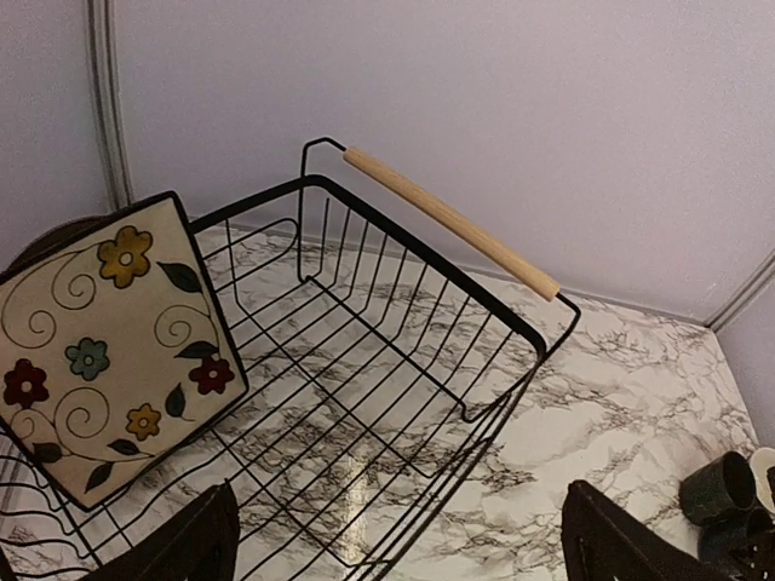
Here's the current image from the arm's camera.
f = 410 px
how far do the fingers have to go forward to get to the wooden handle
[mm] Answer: About 296 millimetres along the axis.
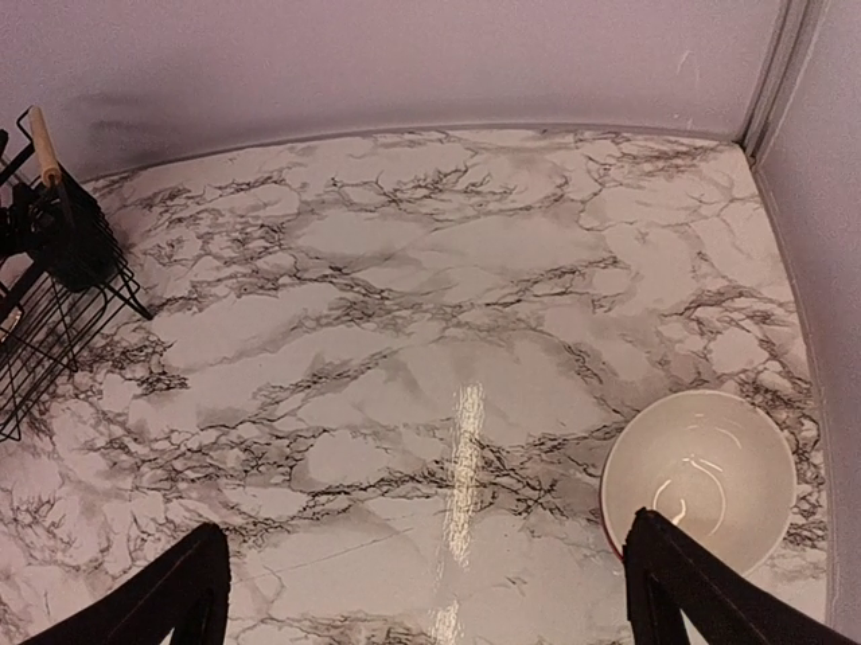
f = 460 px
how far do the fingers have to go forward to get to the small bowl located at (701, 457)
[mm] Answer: About 124 millimetres along the axis.
